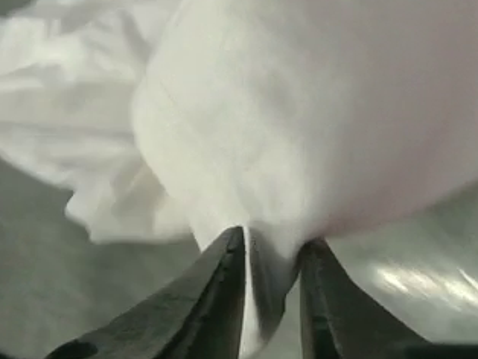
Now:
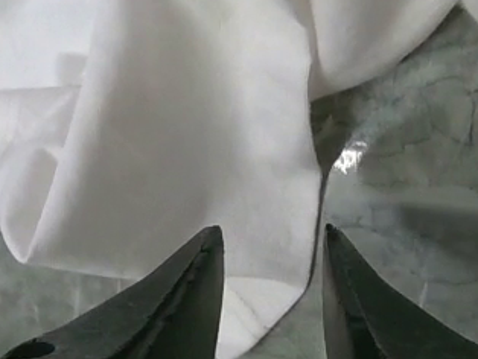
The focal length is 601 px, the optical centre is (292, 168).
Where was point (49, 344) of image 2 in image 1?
on the gripper
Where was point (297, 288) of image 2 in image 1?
out of view
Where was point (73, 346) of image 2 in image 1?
on the gripper
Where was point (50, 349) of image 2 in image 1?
on the gripper
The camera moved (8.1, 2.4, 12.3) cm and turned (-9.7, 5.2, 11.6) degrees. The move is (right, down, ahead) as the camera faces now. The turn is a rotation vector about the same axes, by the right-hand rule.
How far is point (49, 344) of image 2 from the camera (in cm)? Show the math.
Match in image 1: it moves with the camera, so can't triangulate
Depth: about 8.0 cm
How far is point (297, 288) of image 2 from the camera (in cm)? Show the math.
Match in image 1: out of view, so can't triangulate
Depth: about 18.8 cm
